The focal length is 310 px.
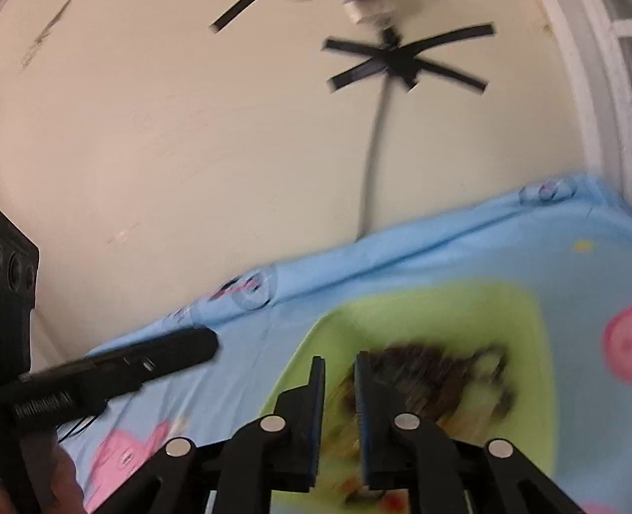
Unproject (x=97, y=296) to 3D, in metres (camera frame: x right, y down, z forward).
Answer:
(-0.472, 0.069, 0.531)

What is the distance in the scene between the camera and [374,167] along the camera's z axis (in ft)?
1.218

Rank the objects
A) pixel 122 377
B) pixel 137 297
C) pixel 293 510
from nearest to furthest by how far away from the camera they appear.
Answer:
pixel 122 377, pixel 293 510, pixel 137 297

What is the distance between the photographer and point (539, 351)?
127 millimetres

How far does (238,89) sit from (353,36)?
0.519 feet

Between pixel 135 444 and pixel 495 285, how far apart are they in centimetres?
42.5

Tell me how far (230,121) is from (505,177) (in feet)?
1.226

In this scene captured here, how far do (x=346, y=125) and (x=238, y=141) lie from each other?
14.1 centimetres

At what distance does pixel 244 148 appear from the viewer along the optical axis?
38.1cm

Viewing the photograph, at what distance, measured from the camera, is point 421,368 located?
200 mm

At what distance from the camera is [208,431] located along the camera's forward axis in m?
0.258

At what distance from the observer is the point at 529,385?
0.441 ft

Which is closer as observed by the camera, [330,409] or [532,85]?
[330,409]

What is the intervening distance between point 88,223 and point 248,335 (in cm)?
39.2

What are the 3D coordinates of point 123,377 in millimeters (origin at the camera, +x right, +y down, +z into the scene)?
(-80, 46, 99)

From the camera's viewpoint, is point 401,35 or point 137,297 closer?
point 401,35

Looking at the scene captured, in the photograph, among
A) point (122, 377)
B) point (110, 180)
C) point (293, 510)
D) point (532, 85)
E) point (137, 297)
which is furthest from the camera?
point (137, 297)

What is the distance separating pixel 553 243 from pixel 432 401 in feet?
0.762

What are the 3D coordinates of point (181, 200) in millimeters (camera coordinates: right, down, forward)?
(-201, -87, 422)

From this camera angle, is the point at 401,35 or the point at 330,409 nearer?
the point at 330,409

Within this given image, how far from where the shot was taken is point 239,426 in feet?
0.819

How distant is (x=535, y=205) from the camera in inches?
12.01

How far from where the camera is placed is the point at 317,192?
39.6 centimetres
